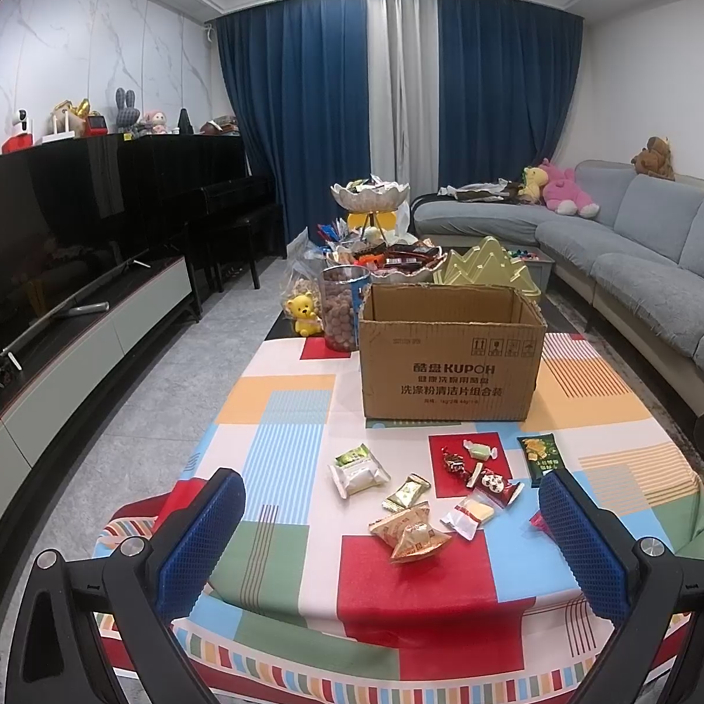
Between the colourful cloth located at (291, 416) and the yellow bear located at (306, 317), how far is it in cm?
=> approximately 26.6 cm
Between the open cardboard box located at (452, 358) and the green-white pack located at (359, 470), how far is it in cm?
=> approximately 17.5 cm
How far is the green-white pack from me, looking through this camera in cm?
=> approximately 39.5 cm
